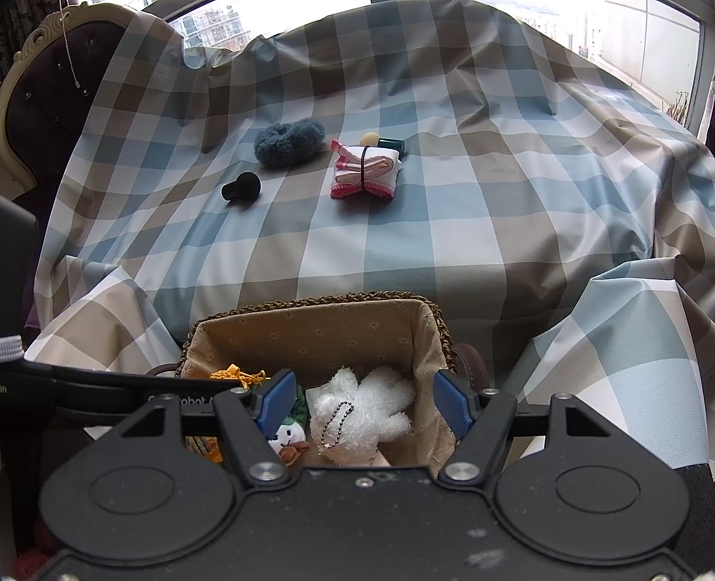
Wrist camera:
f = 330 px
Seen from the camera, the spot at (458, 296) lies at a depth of 28.1 cm.
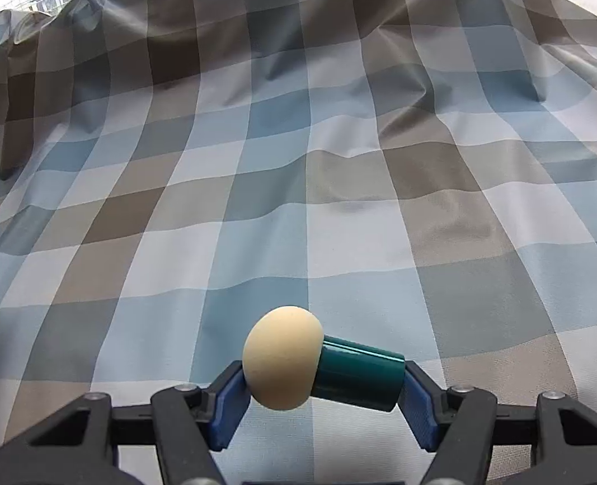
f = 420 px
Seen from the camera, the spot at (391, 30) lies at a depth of 40.4 cm.
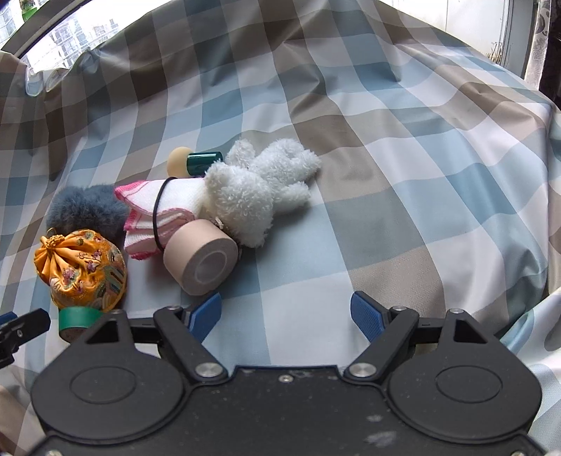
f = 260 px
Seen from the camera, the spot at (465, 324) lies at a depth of 7.9 cm.
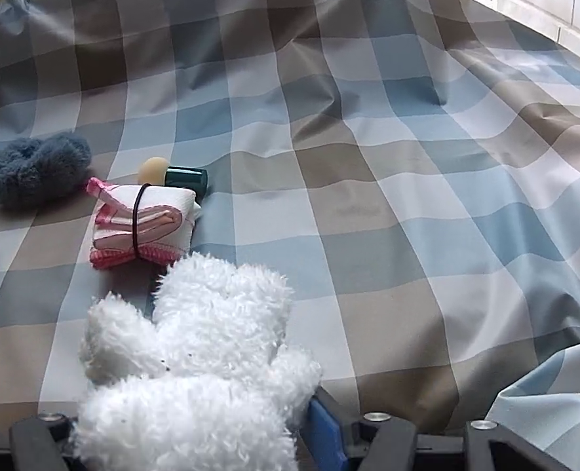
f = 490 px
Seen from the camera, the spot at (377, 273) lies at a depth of 32.6 cm.
